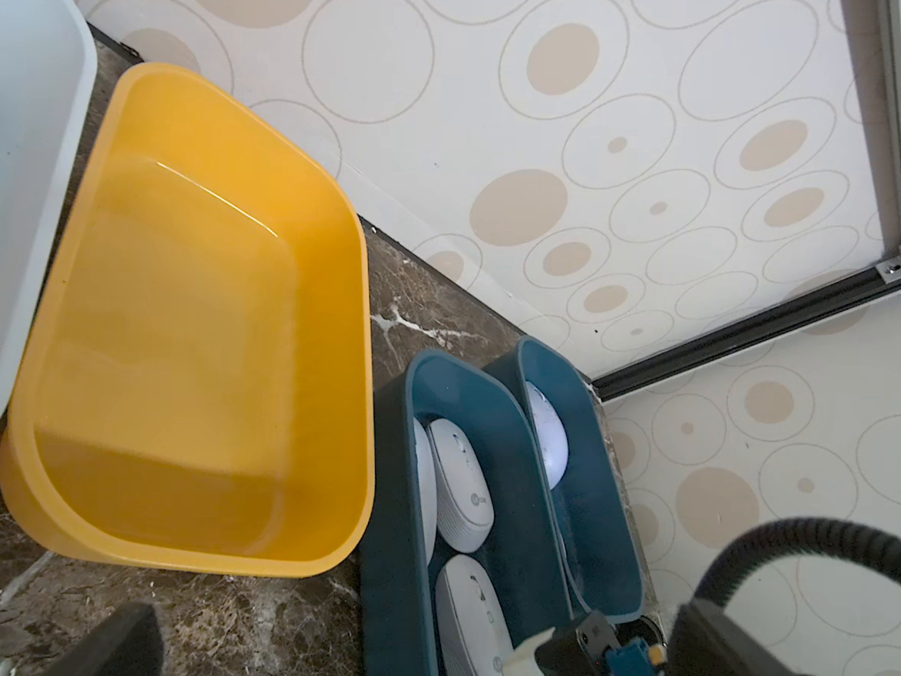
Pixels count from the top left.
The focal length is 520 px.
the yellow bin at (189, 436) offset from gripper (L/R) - Left 11.6 cm
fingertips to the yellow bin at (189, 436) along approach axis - 15.8 cm
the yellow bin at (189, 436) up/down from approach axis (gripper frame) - Down 7.7 cm
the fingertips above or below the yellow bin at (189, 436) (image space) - Below
